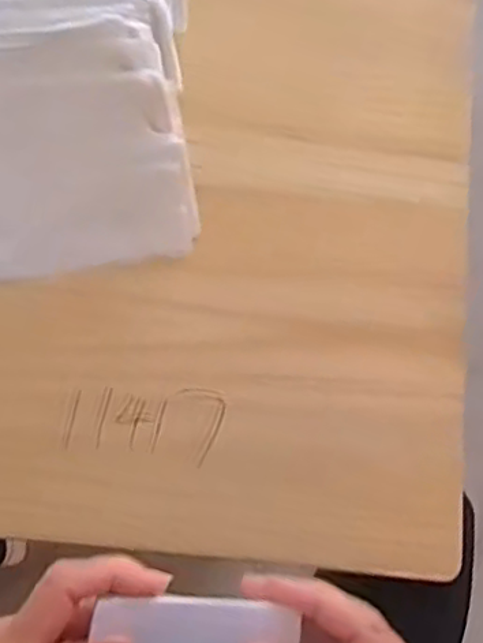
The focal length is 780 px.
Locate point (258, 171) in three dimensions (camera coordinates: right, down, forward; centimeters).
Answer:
(1.5, -12.7, 66.0)

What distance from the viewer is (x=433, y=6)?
0.651 metres

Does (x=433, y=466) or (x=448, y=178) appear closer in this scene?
(x=433, y=466)

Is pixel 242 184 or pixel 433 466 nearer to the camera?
pixel 433 466

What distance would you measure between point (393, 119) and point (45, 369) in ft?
1.162

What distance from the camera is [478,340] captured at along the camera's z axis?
1.035 meters

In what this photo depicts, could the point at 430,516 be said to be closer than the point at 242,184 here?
Yes

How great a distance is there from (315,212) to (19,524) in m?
0.345

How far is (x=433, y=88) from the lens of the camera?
65.6cm

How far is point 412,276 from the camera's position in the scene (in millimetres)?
637

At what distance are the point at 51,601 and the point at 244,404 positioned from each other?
0.318m

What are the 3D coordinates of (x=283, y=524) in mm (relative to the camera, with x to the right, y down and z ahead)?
(32, 154, 586)

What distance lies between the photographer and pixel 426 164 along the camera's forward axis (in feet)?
2.158

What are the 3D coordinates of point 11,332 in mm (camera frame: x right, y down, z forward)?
(-182, 9, 618)

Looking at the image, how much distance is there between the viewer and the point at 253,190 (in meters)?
0.655

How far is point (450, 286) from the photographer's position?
2.072 feet

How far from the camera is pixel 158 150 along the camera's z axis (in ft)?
2.035

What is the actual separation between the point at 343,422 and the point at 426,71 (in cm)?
30.1

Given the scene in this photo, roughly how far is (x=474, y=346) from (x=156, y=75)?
0.615m

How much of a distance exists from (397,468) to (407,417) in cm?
4.1

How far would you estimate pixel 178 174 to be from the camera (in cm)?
62.7
